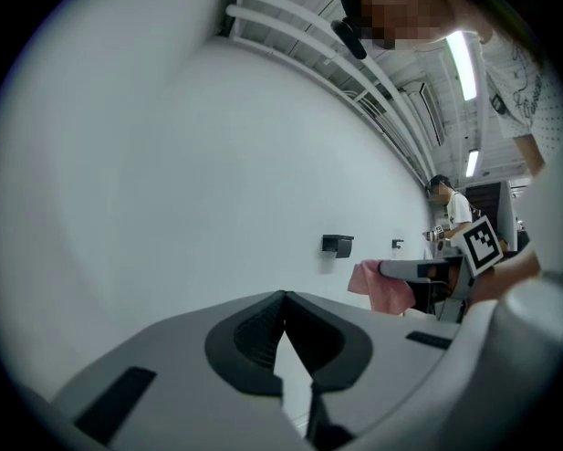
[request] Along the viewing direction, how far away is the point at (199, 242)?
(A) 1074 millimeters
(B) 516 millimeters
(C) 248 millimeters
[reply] (B) 516 millimeters
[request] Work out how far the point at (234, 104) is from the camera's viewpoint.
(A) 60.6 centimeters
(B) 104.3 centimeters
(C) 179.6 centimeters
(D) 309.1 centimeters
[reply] (A) 60.6 centimeters
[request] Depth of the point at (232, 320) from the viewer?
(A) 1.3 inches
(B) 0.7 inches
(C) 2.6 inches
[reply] (C) 2.6 inches
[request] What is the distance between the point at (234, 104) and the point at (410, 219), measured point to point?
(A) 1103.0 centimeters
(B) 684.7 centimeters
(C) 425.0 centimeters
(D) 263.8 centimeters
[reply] (D) 263.8 centimeters
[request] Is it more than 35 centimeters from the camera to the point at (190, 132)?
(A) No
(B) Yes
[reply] (B) Yes
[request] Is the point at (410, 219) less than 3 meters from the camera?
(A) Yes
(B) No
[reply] (A) Yes
